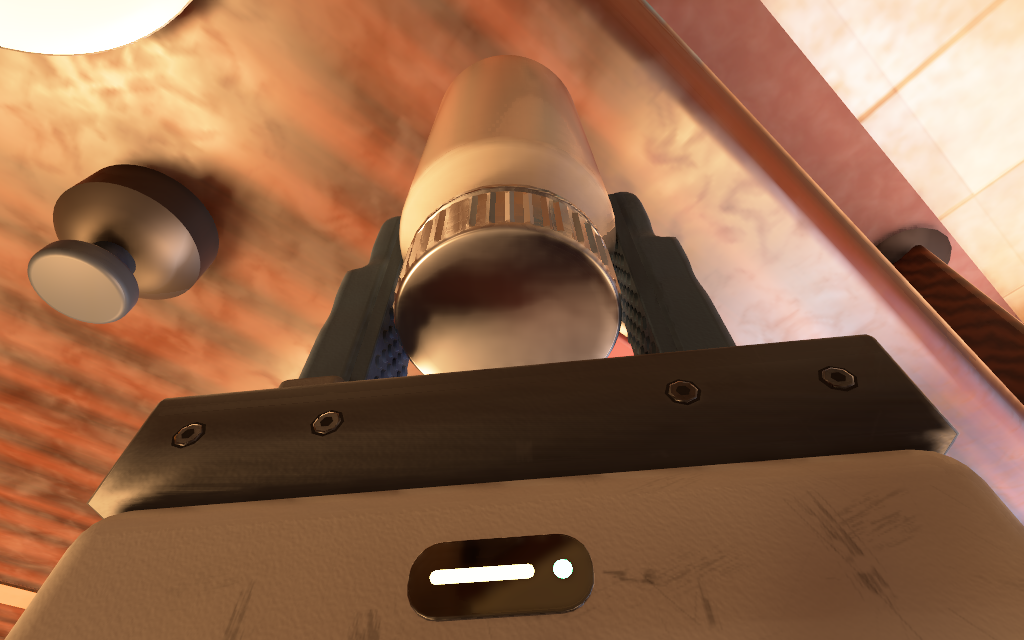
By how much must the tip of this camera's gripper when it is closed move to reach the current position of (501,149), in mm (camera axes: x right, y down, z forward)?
(-2, -11, -47)

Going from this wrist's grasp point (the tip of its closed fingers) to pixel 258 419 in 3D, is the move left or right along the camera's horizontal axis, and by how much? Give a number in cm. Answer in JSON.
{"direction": "left", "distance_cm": 3.7}

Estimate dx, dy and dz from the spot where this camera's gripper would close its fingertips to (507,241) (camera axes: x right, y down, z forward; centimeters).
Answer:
(-0.1, 1.3, -6.7)

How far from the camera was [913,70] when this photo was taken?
1007 millimetres

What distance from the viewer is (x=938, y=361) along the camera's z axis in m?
0.445

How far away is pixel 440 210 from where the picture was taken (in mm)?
109

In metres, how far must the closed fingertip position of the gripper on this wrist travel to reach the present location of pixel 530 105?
0.038

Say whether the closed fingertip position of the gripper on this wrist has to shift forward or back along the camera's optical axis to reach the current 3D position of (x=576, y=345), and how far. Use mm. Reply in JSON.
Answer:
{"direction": "back", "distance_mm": 51}

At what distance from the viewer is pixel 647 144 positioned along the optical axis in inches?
12.85

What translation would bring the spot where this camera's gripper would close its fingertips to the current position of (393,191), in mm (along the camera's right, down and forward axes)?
(-79, -58, 182)

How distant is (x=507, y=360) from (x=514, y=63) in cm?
11.8

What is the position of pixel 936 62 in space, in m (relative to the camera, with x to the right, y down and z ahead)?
(0.821, -0.498, 0.999)

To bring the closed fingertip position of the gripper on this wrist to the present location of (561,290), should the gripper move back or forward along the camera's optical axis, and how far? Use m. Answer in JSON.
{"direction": "back", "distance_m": 0.060}

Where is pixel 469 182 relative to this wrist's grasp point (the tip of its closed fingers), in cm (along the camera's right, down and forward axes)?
(-0.9, -0.3, -4.8)

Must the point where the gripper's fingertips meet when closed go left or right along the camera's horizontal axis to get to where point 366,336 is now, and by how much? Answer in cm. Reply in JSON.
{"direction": "left", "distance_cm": 3.1}

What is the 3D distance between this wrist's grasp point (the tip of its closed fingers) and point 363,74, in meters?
0.199

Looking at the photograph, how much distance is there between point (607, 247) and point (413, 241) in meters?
0.048

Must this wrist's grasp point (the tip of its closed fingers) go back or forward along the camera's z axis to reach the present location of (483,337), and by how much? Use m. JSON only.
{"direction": "back", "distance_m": 0.053}

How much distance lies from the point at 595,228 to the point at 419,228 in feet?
0.125

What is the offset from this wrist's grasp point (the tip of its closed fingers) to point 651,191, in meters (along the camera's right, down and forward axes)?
(0.094, -0.059, 0.184)
